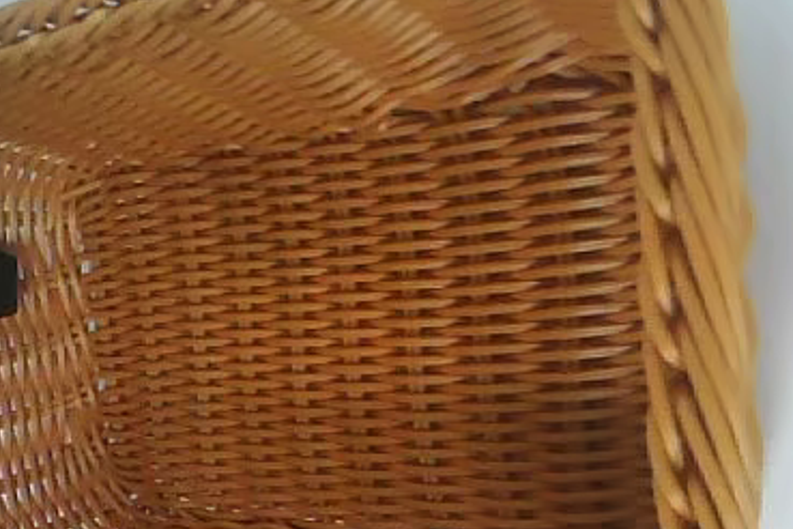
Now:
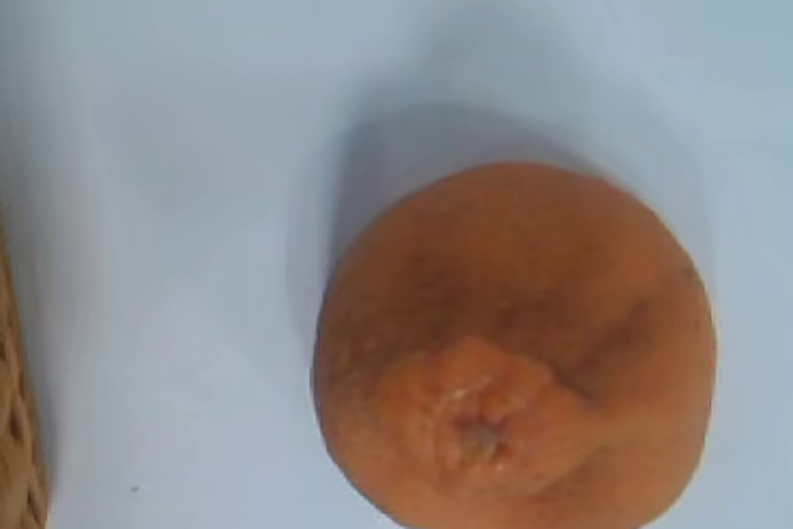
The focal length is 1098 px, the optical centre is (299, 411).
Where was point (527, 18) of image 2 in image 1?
out of view
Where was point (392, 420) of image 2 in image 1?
out of view
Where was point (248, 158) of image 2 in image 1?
out of view
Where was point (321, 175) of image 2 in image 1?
out of view
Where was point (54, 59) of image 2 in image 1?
out of view
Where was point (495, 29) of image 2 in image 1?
out of view
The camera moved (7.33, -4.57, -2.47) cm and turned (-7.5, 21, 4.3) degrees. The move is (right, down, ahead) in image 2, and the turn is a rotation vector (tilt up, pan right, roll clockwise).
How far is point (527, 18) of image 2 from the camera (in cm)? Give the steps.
Match in image 1: out of view, so can't triangulate
Depth ≈ 24.0 cm
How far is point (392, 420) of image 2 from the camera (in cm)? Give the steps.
Match in image 1: out of view, so can't triangulate
Depth ≈ 21.3 cm
